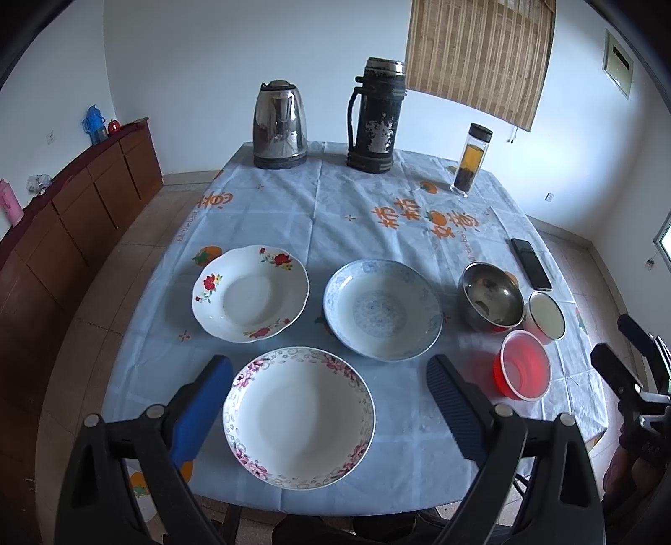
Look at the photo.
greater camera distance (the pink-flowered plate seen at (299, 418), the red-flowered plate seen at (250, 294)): The red-flowered plate
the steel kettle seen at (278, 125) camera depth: 56.9 centimeters
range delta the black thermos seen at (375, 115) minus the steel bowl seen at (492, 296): 15.9 centimeters
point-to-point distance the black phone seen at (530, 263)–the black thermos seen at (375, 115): 53.1 centimeters
